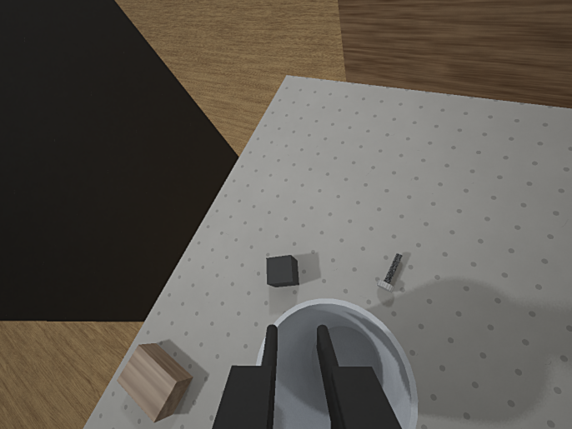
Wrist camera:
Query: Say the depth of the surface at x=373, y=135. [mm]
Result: 305 mm
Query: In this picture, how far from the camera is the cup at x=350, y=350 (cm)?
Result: 22.9 cm
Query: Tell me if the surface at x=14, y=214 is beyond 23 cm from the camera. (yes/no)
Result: yes
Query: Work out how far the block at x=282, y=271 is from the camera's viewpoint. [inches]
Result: 9.9 in
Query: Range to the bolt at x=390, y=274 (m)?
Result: 0.237 m
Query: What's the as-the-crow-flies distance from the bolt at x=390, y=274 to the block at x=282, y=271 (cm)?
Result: 9.8 cm
